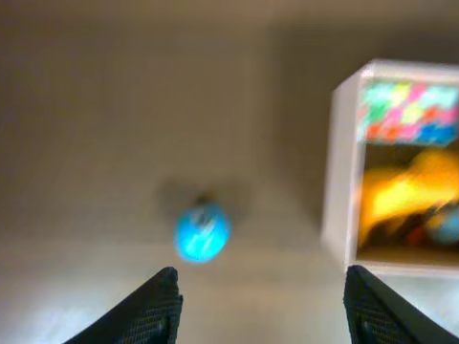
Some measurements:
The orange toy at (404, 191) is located 26.9 centimetres from the end effector's fingertips.
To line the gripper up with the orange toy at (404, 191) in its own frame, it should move 14.4 centimetres right and 8.7 centimetres down.
